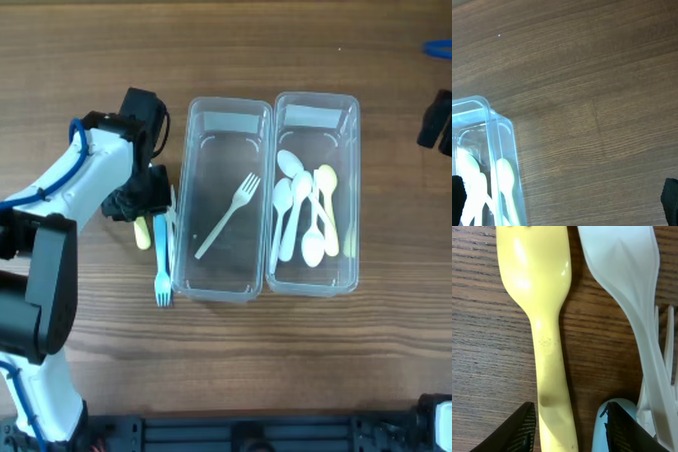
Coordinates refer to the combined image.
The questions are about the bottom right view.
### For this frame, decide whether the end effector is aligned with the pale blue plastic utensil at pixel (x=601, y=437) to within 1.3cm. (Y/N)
N

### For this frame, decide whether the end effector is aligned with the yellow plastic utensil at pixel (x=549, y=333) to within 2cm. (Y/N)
N

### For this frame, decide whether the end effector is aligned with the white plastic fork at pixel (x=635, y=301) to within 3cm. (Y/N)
N

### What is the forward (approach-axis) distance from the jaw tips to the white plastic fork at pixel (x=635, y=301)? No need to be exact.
Close to 1cm.

